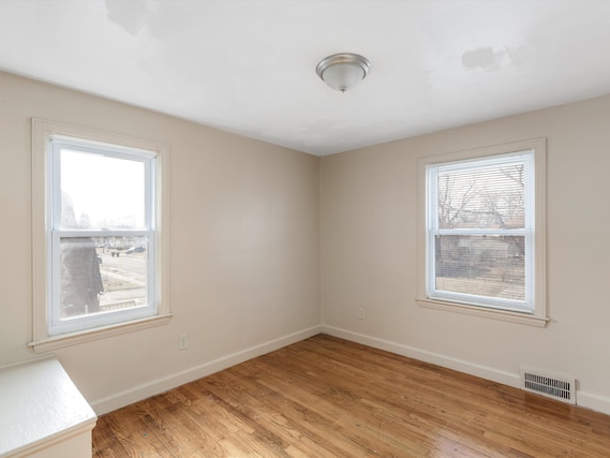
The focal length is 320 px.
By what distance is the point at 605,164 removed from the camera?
2.37m

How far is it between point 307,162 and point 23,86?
2.78 meters

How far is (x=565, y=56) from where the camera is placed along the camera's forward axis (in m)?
1.84

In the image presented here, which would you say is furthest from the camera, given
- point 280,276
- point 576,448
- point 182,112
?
point 280,276

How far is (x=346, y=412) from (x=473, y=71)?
2.55m

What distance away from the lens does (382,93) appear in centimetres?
238

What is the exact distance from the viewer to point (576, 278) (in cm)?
249

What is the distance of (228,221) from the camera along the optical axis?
334cm

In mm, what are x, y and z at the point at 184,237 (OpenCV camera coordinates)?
(-1088, 77, 2982)

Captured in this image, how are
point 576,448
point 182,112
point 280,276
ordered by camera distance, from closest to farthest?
point 576,448, point 182,112, point 280,276

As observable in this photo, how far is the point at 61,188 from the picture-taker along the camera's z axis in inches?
93.8

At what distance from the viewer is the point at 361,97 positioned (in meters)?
2.45

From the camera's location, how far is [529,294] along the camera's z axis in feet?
9.03

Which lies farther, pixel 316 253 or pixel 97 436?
pixel 316 253

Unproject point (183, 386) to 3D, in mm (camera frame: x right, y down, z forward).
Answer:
(-1066, 1391, 2898)

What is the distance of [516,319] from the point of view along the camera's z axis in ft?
9.05

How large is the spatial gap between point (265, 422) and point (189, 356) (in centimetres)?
104

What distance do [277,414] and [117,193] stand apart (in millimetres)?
2134

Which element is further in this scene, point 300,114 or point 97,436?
point 300,114

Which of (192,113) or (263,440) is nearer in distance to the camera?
(263,440)

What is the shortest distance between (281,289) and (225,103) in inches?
85.9

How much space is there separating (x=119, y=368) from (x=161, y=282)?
708 millimetres

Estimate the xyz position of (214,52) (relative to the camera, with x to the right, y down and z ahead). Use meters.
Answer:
(-0.51, -1.00, 1.85)
